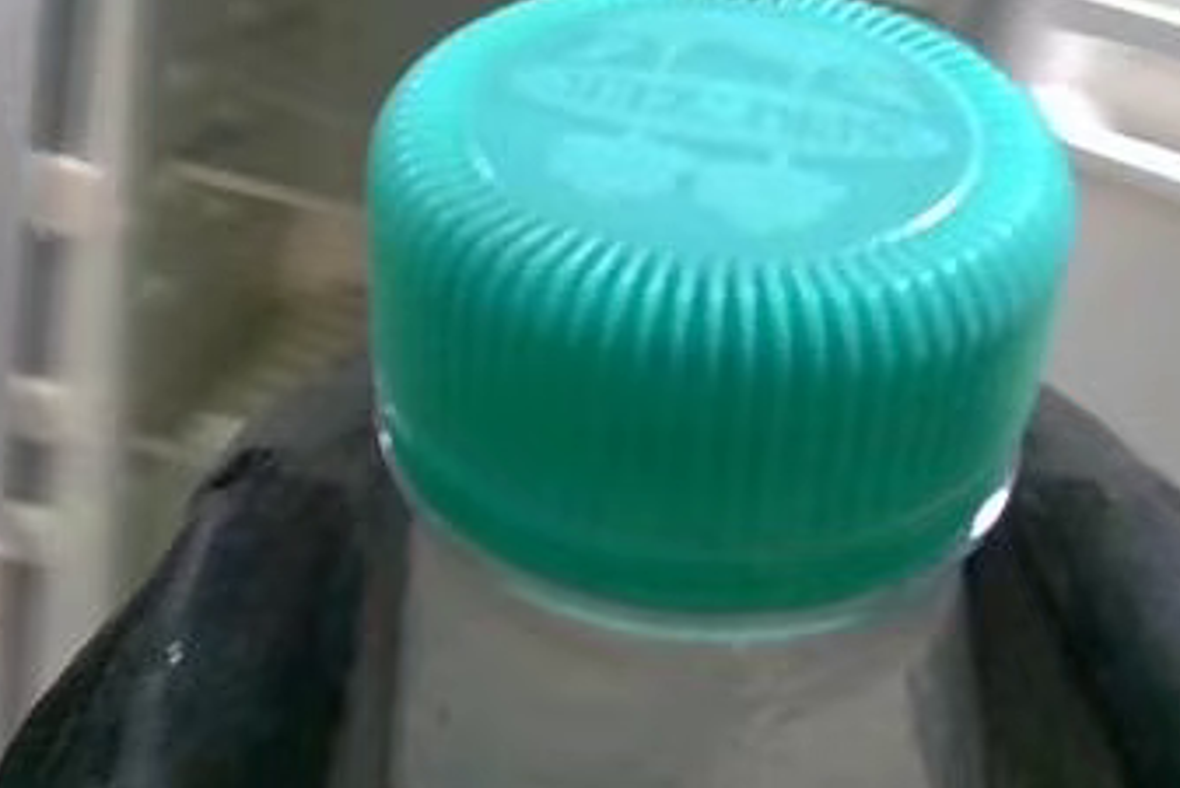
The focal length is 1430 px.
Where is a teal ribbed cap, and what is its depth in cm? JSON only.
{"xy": [723, 239], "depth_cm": 6.0}
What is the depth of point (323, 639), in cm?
6.4
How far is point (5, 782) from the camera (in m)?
0.062
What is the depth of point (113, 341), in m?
0.794
